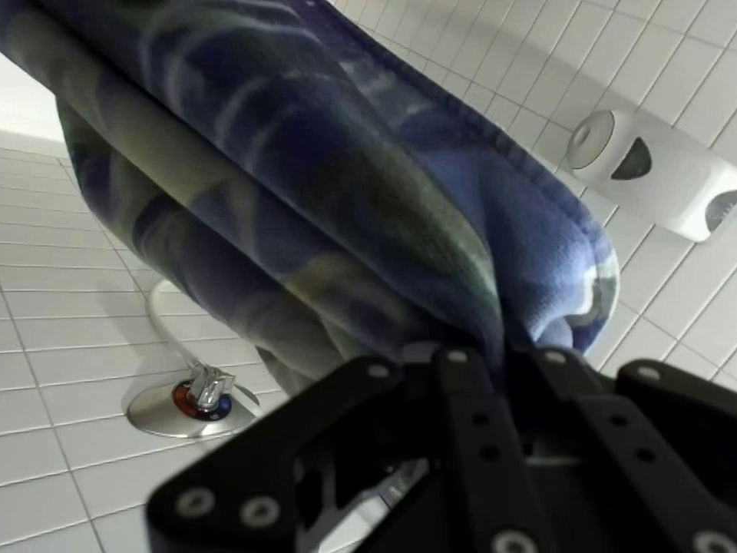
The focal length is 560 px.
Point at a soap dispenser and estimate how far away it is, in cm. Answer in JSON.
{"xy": [661, 176], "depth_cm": 90.8}
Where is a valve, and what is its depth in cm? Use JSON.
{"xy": [203, 400], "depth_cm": 83.7}
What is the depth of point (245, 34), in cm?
15.3
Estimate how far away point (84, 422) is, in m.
0.761
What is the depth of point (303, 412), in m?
0.106
